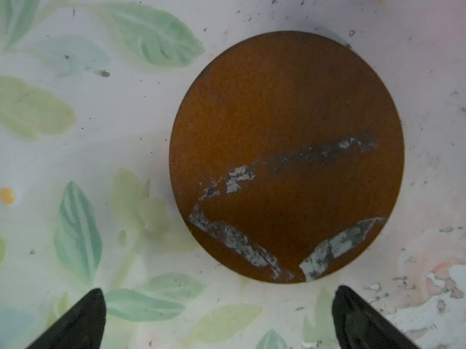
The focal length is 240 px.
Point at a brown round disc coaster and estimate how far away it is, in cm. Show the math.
Location: (287, 140)
Edge pixels: (170, 139), (402, 174)
Span in pixels = √((402 - 170)² + (174 - 139)²) = 235 px
Actual span ≈ 11.3 cm
Distance from the camera = focal length · actual span / span in pixels = 240 · 11.3 / 235 = 11.5 cm
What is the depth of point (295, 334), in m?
0.124
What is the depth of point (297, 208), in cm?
11.5
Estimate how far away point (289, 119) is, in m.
0.114
